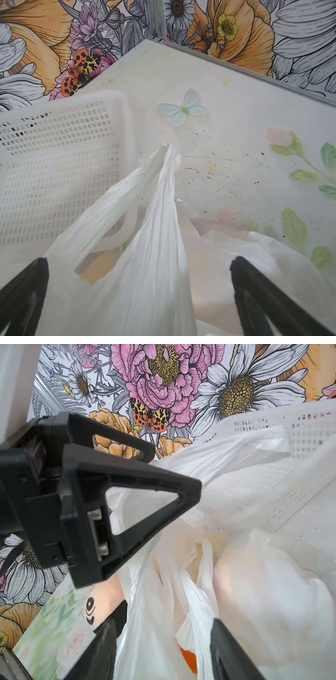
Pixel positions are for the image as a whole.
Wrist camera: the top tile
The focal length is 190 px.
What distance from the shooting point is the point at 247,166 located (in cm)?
37.2

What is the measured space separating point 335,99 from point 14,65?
0.74 meters

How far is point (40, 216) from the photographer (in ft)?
1.10

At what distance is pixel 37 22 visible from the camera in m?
0.37

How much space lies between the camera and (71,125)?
369 millimetres

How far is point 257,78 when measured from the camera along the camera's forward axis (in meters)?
0.48

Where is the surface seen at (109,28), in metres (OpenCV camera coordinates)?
(-0.171, -0.379, 0.518)

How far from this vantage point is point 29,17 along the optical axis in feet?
1.17

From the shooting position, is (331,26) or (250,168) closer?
(250,168)

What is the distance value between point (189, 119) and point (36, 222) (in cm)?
37.1

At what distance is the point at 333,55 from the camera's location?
0.44 m

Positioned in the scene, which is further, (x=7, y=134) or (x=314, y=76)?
(x=314, y=76)

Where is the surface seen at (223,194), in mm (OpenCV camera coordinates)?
(92, 43, 348)

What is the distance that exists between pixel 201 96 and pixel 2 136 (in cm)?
45.6

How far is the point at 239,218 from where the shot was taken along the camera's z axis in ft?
1.08

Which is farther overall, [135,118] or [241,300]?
[135,118]

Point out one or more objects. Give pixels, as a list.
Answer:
- plastic bag [157,222]

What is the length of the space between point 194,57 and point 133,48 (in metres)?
0.20
